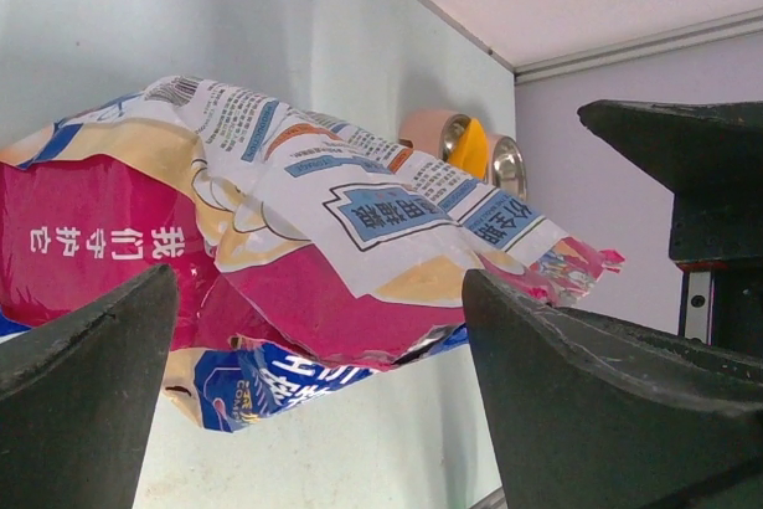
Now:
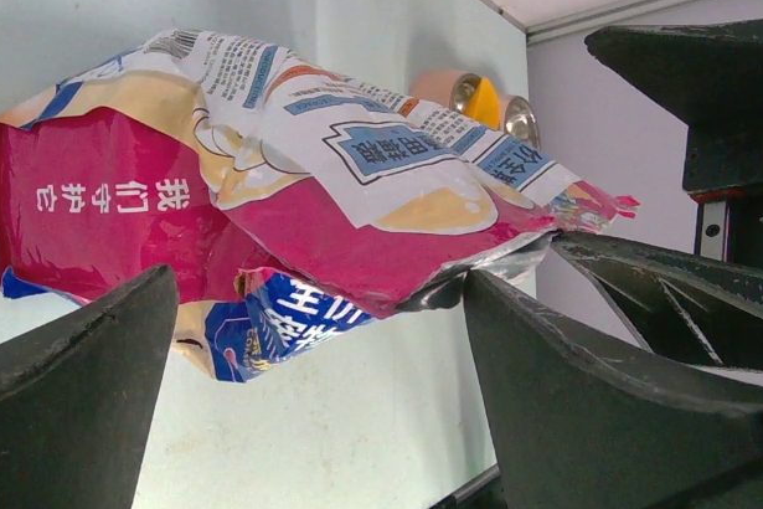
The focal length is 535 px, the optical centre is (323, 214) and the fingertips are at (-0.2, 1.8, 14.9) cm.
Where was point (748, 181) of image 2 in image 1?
[732, 256]
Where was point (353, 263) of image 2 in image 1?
[350, 333]
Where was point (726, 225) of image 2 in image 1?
[711, 296]
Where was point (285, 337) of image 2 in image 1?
[278, 395]
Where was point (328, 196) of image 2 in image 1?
[328, 265]
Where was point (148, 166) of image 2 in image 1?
[144, 215]
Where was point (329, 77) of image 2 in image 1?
[329, 136]
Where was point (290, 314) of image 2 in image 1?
[285, 375]
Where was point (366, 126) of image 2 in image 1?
[365, 188]
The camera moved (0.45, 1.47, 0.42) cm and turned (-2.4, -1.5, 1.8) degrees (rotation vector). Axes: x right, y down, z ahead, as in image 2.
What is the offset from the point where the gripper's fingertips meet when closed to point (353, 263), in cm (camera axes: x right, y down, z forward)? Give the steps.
Same point in image 1: (350, 333)
Lens distortion: small
Corrected for the turn = (350, 333) rotated by (2.4, 1.5, -1.8) degrees = (367, 309)
Shift in y = 309 - 263 = 46 px
Pixels from centre = 309 - 214 = 95 px
Depth = (focal length × move down - pixels from centre × move ahead) / shift = (535 × 1.47 - 95 × 0.42) / 46 = (786.45 - 39.9) / 46 = 746.55 / 46 = 16.2 cm
Right of the camera = (x - centre x) × depth / focal length = (353 - 323) × 16.2 / 535 = 0.9 cm
Down from the camera = (y - centre y) × depth / focal length = (263 - 214) × 16.2 / 535 = 1.5 cm
Offset = (right, down, depth) - fingertips = (0.9, 1.5, 16.2) - (-0.2, 1.8, 14.9) = (1.1, -0.3, 1.3) cm
Would the fingertips close on that exact spot? maybe
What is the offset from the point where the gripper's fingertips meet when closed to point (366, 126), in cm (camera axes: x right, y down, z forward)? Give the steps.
Same point in image 1: (365, 188)
Lens distortion: small
Corrected for the turn = (365, 188) rotated by (2.4, 1.5, -1.8) degrees = (378, 164)
Shift in y = 164 - 126 = 38 px
Pixels from centre = 164 - 214 = -50 px
Depth = (focal length × move down - pixels from centre × move ahead) / shift = (535 × 1.47 - (-50) × 0.42) / 38 = (786.45 - (-21)) / 38 = 807.45 / 38 = 21.2 cm
Right of the camera = (x - centre x) × depth / focal length = (366 - 323) × 21.2 / 535 = 1.7 cm
Down from the camera = (y - centre y) × depth / focal length = (126 - 214) × 21.2 / 535 = -3.5 cm
Offset = (right, down, depth) - fingertips = (1.7, -3.5, 21.2) - (-0.2, 1.8, 14.9) = (1.9, -5.3, 6.3) cm
Would the fingertips close on that exact spot? no
